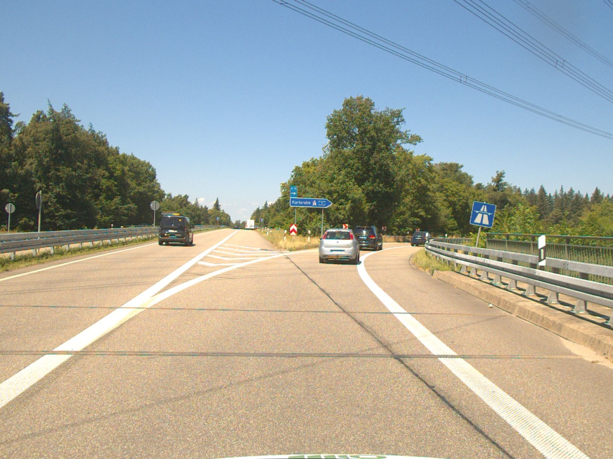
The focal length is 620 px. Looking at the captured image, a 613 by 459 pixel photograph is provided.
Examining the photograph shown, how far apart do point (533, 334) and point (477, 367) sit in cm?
269

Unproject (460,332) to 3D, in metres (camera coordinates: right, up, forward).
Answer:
(2.32, -1.48, 9.32)

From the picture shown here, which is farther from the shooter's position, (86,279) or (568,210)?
(568,210)

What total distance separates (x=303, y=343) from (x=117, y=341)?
2.40 m

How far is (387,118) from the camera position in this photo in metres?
73.6

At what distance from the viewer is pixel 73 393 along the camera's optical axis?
561 cm

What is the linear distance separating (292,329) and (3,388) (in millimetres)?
4411

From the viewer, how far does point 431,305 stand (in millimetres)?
12539

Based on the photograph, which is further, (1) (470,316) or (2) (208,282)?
(2) (208,282)

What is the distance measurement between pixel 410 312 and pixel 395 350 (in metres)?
3.64

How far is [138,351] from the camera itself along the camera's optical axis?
740cm

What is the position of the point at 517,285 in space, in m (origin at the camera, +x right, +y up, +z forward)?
(4.93, -1.24, 14.45)

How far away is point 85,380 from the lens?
6.11 meters

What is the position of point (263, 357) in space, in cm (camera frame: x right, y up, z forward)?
(-51, -142, 719)

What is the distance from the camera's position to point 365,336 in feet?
28.4

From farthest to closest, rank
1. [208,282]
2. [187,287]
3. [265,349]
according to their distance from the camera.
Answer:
[208,282], [187,287], [265,349]

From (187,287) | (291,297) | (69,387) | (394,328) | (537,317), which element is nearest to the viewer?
(69,387)

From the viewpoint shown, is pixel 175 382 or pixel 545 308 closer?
pixel 175 382

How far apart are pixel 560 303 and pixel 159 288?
8.61 m

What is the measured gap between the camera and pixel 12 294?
41.6 ft

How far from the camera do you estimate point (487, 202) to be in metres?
23.1

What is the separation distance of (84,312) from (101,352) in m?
3.38

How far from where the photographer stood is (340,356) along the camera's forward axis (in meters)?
7.42
